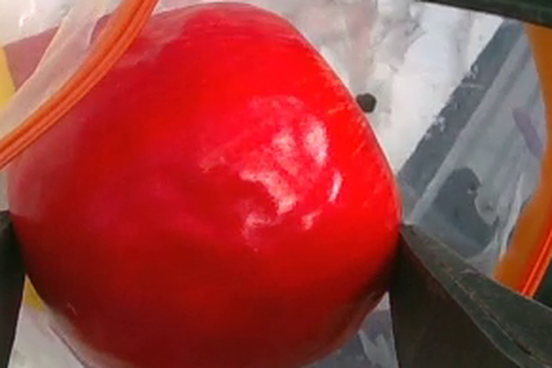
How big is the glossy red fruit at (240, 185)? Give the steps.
True size: about 6.8 cm
Endpoints: (59, 329), (351, 99)
Apparent size = sqrt((351 - 59)^2 + (329 - 99)^2) = 372 px
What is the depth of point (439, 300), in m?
0.11
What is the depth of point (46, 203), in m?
0.13
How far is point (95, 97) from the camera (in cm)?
13.1
